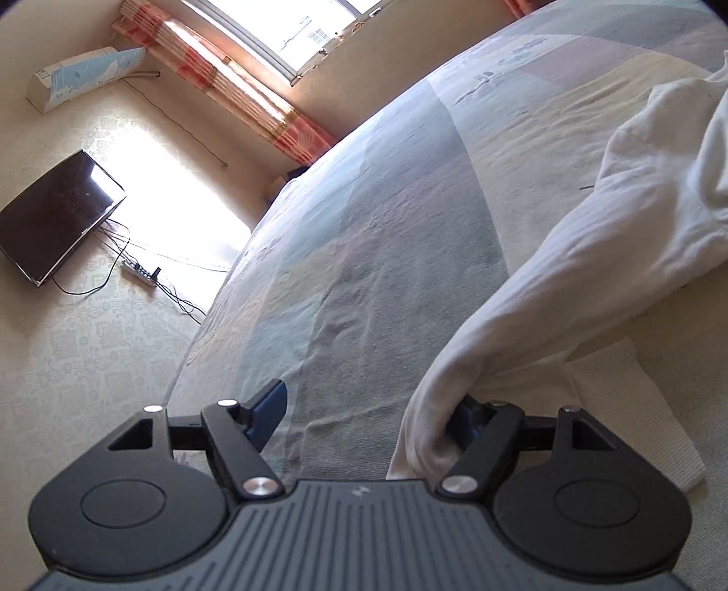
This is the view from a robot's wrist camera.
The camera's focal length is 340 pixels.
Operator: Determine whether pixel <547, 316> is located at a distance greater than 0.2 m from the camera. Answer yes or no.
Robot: No
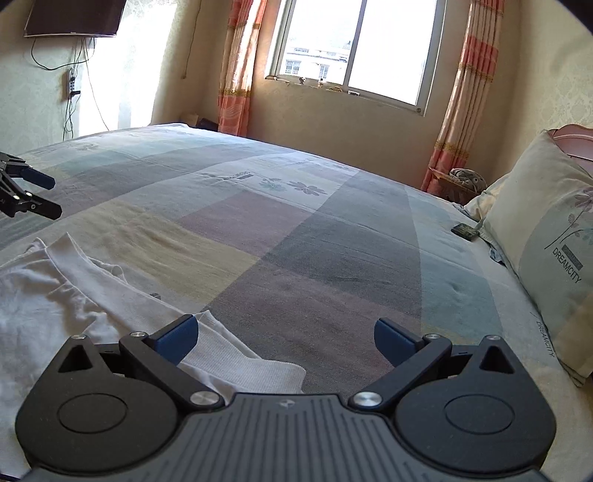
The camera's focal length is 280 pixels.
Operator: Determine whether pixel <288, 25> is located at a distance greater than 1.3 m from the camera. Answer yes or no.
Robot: Yes
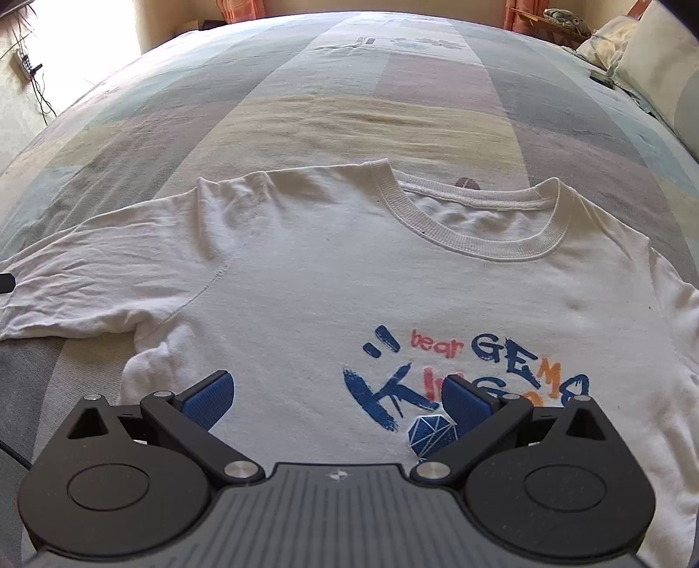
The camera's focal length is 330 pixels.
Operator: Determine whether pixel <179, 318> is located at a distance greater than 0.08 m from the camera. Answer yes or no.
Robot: Yes
